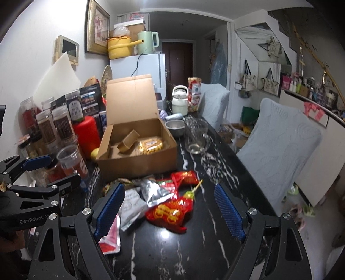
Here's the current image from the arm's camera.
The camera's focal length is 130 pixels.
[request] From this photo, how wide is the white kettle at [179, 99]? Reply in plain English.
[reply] Around 9.6 cm, I'd say.
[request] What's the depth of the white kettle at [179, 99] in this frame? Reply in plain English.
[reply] Roughly 75.8 cm.
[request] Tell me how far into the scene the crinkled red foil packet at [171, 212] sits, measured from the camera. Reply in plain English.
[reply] I'd estimate 25.2 cm.
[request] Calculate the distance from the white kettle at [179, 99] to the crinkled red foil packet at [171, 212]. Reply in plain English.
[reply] Roughly 66.1 cm in a straight line.
